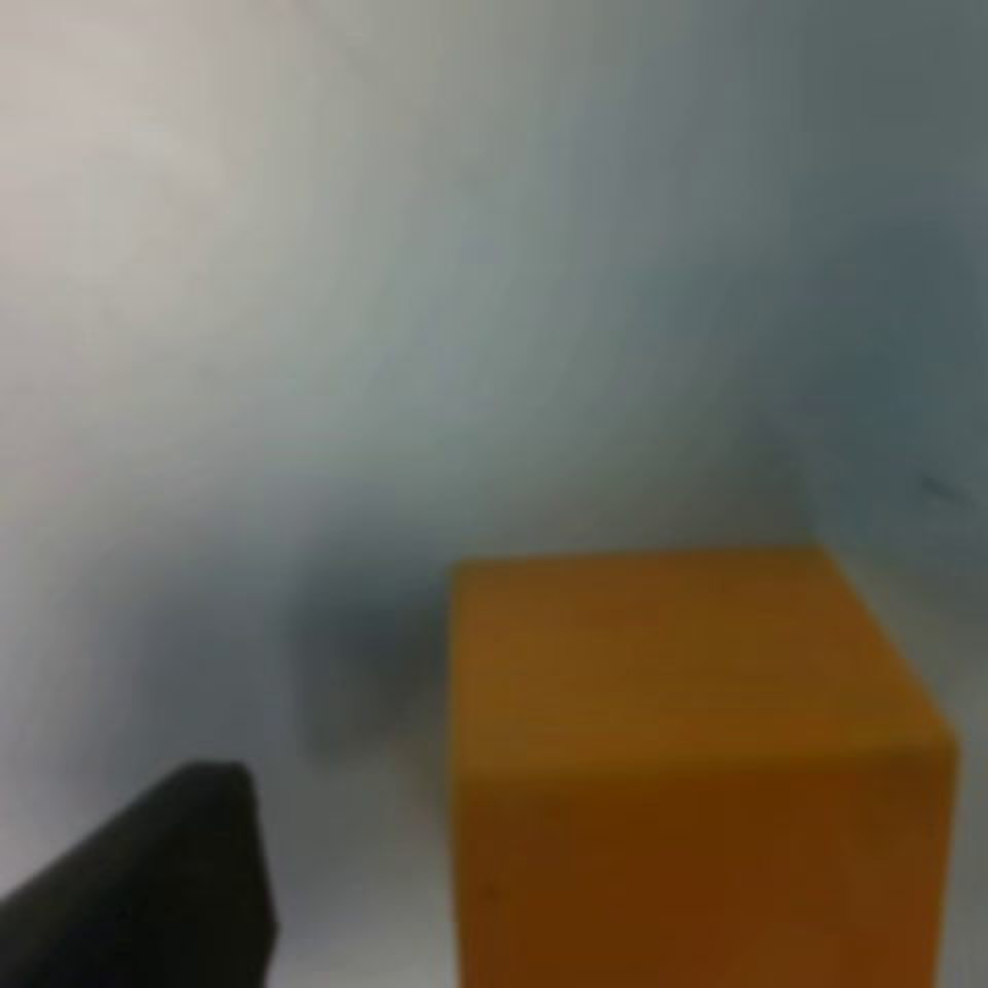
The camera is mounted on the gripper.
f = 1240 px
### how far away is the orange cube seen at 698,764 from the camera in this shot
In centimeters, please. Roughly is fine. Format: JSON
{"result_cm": 9}

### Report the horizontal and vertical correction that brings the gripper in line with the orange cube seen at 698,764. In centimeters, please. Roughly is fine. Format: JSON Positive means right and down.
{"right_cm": 0, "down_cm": -2}

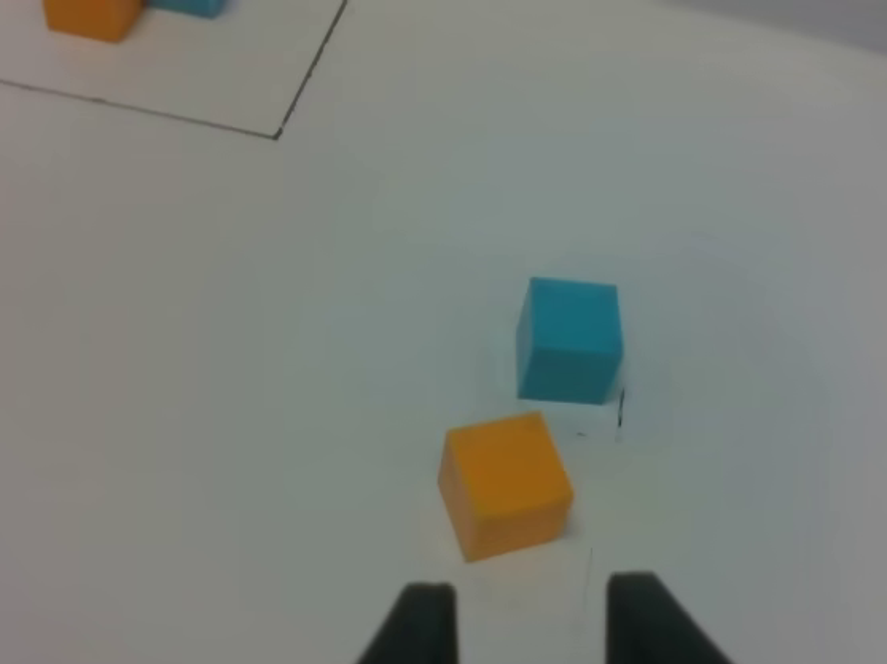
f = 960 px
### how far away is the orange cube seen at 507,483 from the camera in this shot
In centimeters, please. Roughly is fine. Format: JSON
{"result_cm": 37}

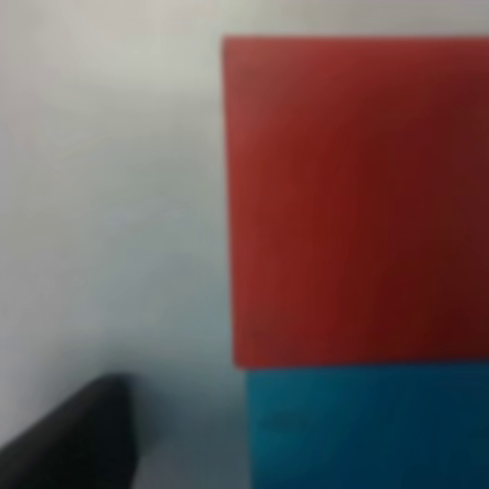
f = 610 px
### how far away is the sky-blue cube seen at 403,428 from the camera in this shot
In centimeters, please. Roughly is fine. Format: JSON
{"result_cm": 11}

